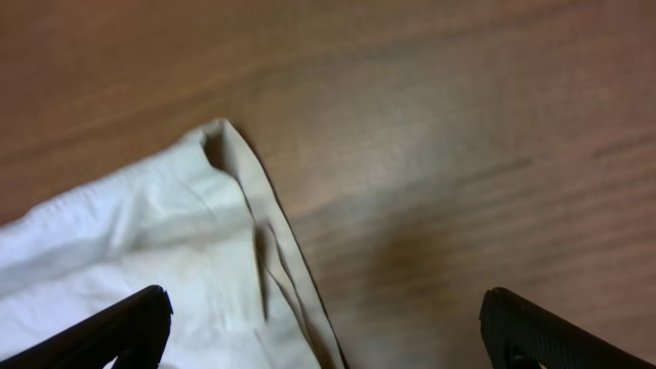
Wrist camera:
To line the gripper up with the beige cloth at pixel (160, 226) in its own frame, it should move 12 cm left and 6 cm down.
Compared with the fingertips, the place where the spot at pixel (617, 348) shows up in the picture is lower.
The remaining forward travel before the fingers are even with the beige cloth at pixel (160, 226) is 13 cm.
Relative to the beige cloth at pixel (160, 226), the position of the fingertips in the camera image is lower.
